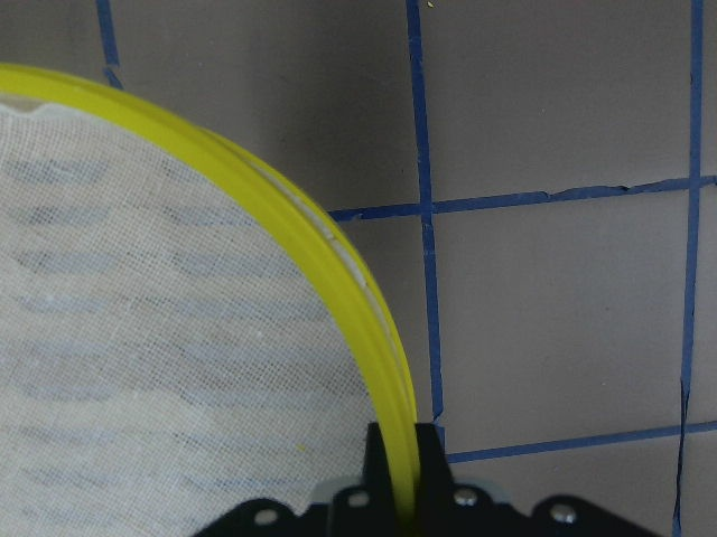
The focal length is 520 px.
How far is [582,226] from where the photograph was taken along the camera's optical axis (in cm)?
45.3

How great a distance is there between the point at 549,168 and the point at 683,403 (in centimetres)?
26.7

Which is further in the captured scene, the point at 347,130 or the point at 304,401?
the point at 347,130

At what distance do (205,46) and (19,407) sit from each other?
31.1 centimetres

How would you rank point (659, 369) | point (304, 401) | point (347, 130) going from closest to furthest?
point (304, 401) < point (347, 130) < point (659, 369)

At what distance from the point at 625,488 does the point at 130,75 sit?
0.582 metres

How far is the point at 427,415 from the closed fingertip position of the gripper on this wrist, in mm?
331

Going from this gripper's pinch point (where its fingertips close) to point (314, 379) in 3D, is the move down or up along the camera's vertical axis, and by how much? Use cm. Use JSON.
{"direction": "up", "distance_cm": 2.2}

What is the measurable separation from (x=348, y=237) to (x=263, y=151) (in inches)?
3.90

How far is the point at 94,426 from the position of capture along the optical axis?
18.7 cm

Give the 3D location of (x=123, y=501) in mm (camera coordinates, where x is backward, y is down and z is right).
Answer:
(-189, 85, -86)

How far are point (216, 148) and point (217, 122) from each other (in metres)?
0.323

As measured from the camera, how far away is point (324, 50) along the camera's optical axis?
409mm

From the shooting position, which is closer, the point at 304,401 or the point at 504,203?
the point at 304,401

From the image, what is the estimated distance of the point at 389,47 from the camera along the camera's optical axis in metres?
0.412

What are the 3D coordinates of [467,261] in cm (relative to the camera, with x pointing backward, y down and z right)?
(-45.2, -0.8, 9.4)

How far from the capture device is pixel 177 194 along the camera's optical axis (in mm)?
160

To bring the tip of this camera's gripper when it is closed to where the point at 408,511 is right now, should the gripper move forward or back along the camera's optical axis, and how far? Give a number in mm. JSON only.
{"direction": "back", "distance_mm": 33}

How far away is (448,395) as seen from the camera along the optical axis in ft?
1.565

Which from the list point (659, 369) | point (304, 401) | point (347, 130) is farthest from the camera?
point (659, 369)

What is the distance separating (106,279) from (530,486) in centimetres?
46.1

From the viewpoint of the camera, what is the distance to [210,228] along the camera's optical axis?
16.2 centimetres

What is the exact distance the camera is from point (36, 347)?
0.596 feet

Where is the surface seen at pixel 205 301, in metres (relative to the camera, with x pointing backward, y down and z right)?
(-0.171, 0.010, -0.051)

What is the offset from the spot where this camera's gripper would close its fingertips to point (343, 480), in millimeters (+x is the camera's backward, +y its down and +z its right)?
(-7, 10, -18)

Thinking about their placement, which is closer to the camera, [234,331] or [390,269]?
[234,331]

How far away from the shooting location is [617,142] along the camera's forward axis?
0.440m
